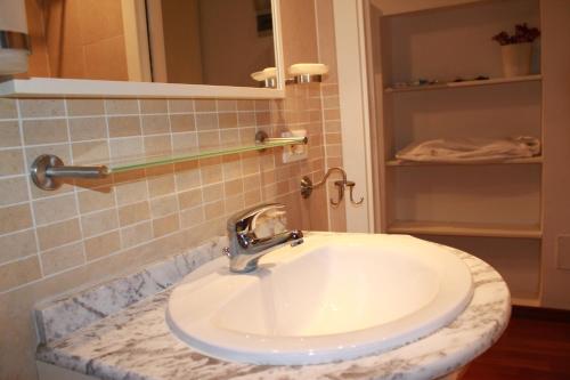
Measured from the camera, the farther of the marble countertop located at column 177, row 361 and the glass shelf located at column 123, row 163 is the glass shelf.
